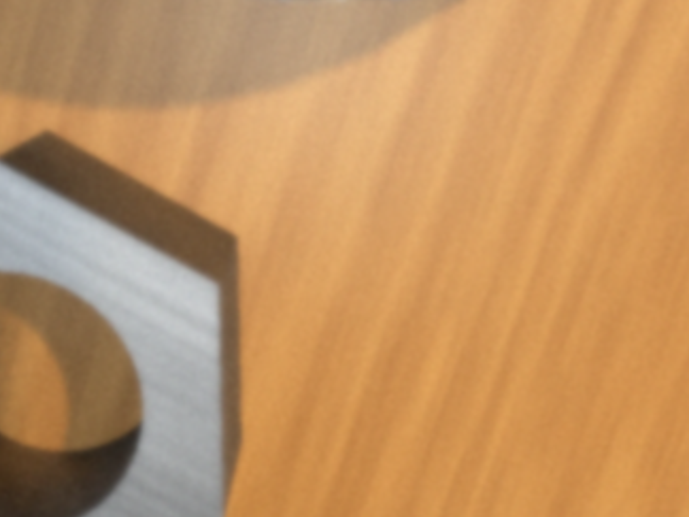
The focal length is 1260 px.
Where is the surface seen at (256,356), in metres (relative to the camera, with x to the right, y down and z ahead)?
(-0.008, 0.009, 0.110)

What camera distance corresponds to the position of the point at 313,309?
4.30 inches

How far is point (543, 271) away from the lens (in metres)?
0.11

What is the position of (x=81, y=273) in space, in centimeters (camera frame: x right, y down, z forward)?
(-1.9, 0.1, 9.1)

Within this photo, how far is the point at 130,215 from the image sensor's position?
95 mm

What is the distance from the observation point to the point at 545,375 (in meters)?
0.11

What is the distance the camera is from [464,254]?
0.354 ft

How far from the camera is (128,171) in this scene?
106 mm

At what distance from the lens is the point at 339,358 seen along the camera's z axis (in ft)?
0.36

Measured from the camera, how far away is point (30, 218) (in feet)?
0.29

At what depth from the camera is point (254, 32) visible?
0.10 m
